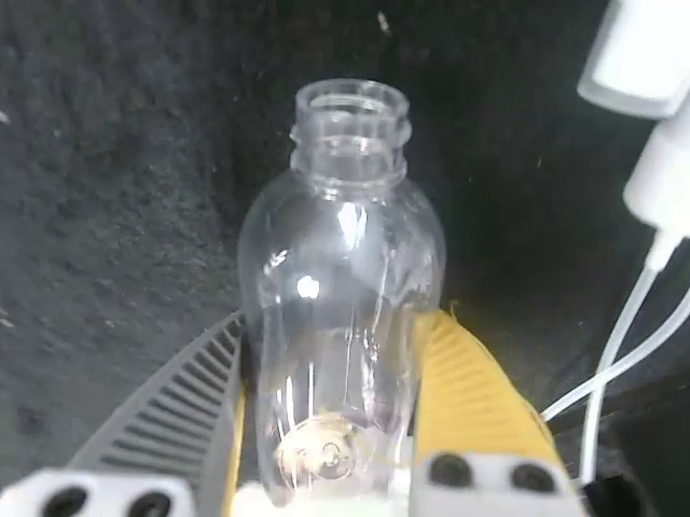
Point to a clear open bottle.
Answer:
(340, 280)

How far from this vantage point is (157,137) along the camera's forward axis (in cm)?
11.0

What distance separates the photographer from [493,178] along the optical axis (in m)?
0.118

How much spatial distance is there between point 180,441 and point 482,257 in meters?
0.087

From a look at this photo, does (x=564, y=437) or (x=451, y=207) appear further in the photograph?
(x=564, y=437)

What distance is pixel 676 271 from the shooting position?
13.5 cm

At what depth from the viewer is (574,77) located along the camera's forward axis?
0.105 m

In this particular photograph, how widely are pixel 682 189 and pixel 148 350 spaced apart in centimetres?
14.2

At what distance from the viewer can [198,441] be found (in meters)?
0.107

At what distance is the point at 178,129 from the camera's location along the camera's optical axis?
0.109 m

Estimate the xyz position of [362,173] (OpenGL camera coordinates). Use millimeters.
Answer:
(7, 19, -120)

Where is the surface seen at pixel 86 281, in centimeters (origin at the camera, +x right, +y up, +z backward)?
(-6.6, -0.8, -13.2)

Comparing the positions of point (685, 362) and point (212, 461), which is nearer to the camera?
point (212, 461)

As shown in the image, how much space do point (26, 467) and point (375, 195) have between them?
0.164 meters

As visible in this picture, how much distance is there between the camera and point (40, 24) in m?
0.096

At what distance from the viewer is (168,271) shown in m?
0.132

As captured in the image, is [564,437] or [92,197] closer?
[92,197]

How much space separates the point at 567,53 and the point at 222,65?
0.072 metres
